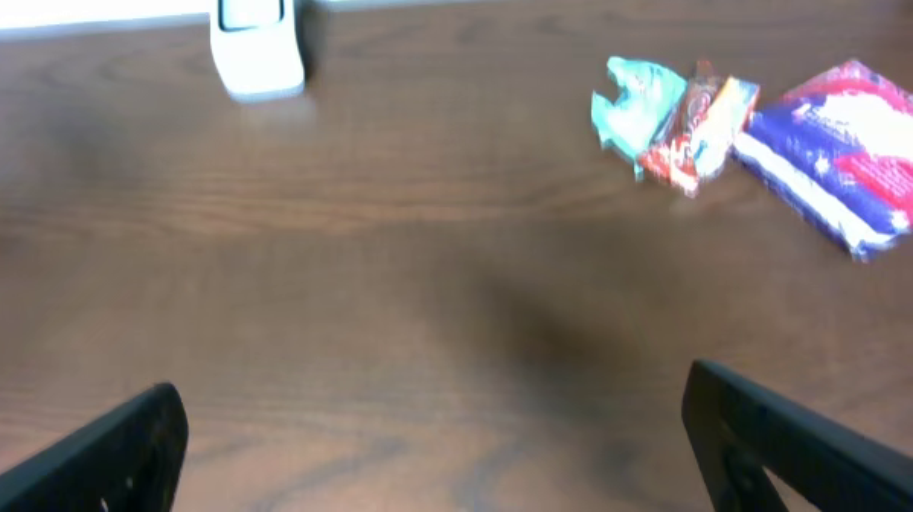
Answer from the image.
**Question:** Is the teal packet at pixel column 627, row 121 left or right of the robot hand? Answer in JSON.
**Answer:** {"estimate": "right"}

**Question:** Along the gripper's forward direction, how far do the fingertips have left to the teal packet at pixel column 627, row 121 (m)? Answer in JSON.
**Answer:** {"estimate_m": 0.360}

